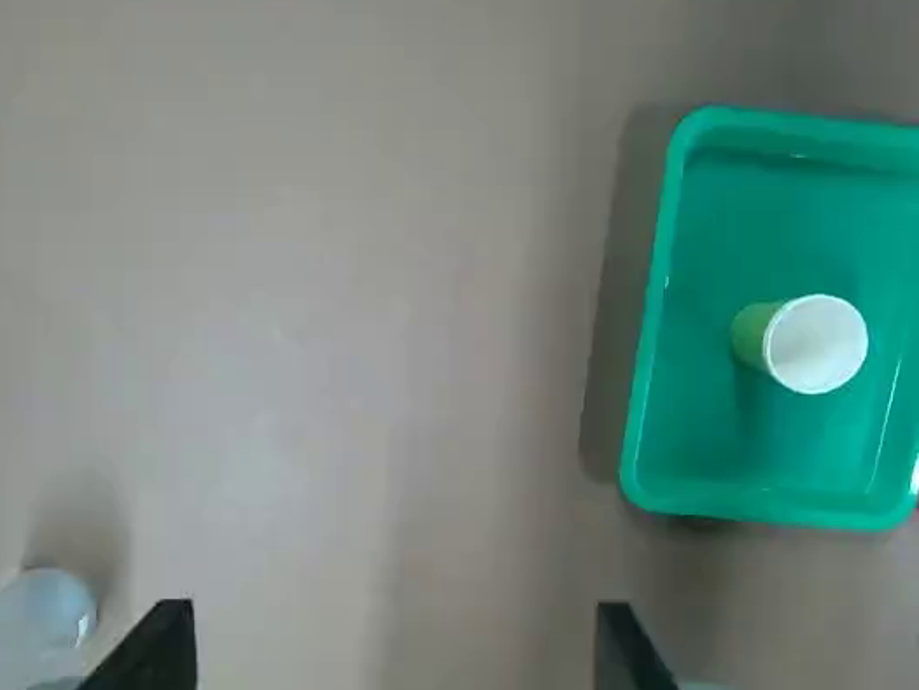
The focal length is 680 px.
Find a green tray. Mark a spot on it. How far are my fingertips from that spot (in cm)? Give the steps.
Where the fingertips would meet: at (399, 612), depth ≈ 15.6 cm
Green tray: at (785, 205), depth ≈ 56.2 cm
Forward = object depth - fingertip depth = 56.2 - 15.6 = 40.6 cm
Right of the fingertips ≈ 30.0 cm
Down from the fingertips ≈ -20.5 cm
Distance = √(forward² + right² + down²) = √(40.6² + 30.0² + (-20.5)²) = 54.5 cm
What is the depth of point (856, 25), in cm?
53.9
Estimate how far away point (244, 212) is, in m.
0.57
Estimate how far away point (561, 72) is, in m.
0.55
